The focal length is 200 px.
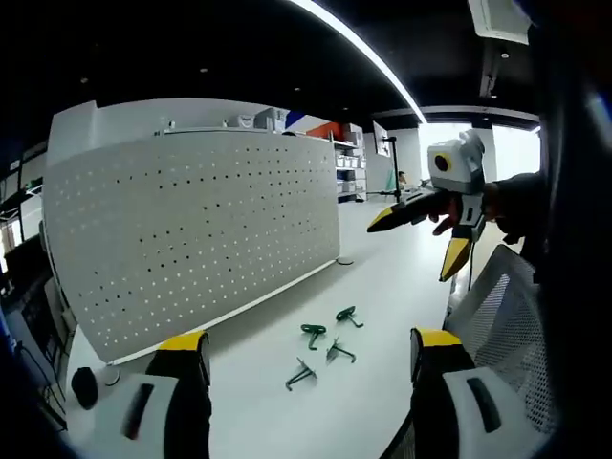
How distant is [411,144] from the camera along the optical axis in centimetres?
482.4

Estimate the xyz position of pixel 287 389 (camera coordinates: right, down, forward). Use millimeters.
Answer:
(-28, 206, 217)

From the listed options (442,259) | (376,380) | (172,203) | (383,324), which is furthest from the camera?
(442,259)

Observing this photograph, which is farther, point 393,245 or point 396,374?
point 393,245

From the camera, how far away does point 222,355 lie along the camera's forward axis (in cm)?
27.7

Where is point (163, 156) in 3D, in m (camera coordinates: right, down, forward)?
(-0.238, -0.133, 0.250)

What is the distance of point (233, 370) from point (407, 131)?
21.015 feet

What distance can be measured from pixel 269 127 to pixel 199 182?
2.641 m

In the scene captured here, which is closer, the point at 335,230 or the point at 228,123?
the point at 335,230

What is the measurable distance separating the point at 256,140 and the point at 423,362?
43.4 cm

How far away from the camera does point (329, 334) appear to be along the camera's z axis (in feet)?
1.062

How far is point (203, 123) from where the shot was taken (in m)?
2.330

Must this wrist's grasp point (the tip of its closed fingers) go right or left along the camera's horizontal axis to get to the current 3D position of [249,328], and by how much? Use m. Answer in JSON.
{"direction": "left", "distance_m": 0.111}

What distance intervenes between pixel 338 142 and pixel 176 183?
4.297 meters

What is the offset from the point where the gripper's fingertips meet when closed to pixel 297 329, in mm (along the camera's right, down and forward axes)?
(-16, 118, 220)

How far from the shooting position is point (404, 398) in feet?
0.567

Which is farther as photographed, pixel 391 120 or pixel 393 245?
pixel 391 120

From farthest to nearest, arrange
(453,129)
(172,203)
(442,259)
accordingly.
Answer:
(453,129), (442,259), (172,203)

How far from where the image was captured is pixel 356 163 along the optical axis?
4462 mm

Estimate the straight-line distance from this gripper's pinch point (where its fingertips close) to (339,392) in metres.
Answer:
0.178

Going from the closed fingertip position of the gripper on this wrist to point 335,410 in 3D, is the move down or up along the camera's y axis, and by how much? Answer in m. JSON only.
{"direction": "down", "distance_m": 0.161}

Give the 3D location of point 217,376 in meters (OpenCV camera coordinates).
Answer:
(-0.138, 0.212, 0.233)

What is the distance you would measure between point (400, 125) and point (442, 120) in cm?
133.0

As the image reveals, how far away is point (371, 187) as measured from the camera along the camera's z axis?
17.603ft

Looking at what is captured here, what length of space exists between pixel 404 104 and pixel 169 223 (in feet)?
18.014

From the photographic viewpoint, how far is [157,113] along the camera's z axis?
5.851 feet

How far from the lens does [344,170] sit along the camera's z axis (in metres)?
4.391
